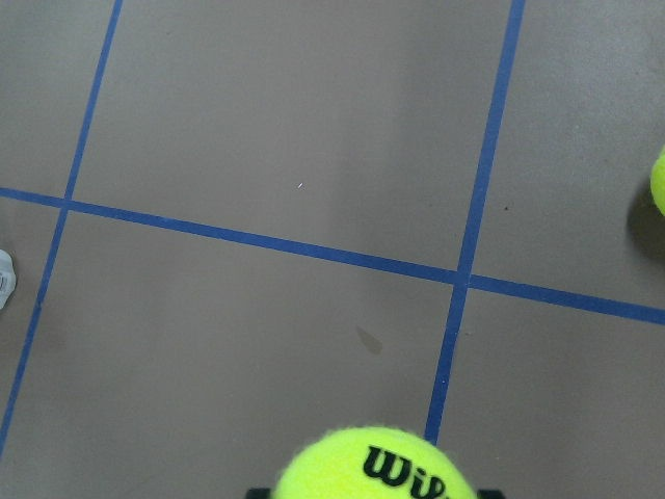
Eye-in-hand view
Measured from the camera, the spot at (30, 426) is 46 centimeters away.
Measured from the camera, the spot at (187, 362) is 42 centimeters away.
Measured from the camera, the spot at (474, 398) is 34 centimeters away.
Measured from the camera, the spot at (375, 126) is 39 centimeters away.
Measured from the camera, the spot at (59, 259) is 48 centimeters away.
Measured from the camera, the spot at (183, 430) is 41 centimeters away.
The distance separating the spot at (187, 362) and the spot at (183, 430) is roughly 6 centimeters.
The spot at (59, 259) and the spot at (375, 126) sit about 34 centimeters from each other.
